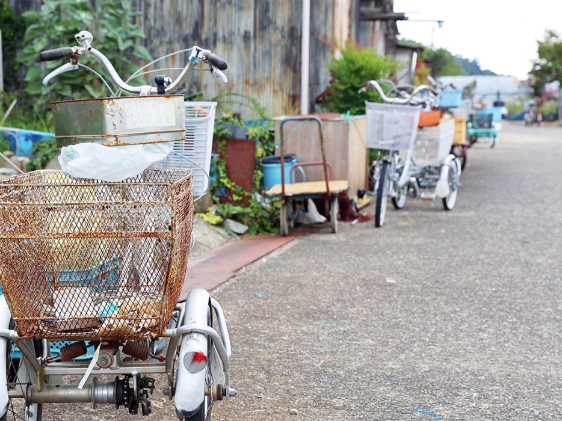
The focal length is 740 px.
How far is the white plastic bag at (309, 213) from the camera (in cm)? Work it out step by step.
Endpoints: (295, 219), (326, 219)
True span: about 33.6 cm
Span in the image = 326 - 295 = 31 px
Depth = focal length * true span / span in the image = 740 * 33.6 / 31 = 802.1 cm
